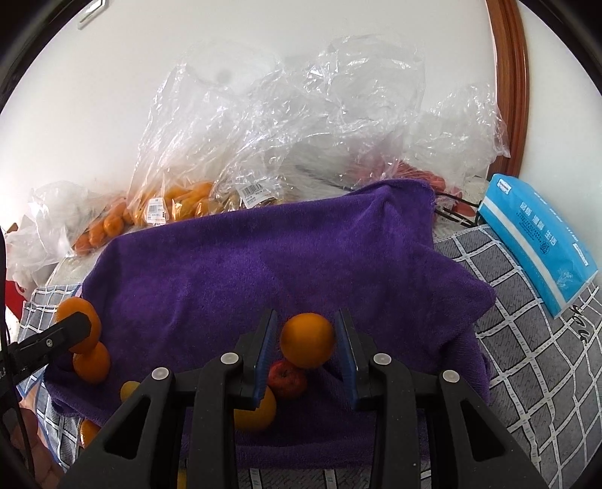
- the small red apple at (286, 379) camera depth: 11 cm.
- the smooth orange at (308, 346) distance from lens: 11 cm.
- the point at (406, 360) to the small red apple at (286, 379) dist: 7 cm.
